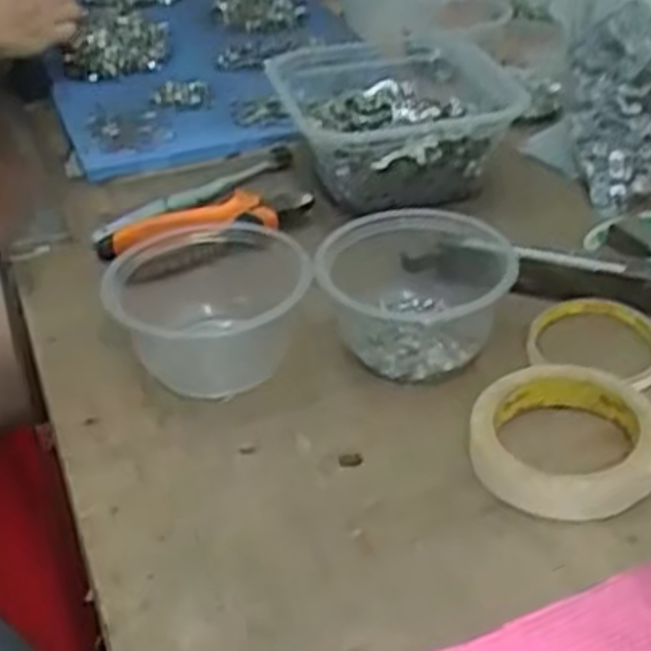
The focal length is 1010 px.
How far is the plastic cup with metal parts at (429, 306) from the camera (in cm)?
61.3
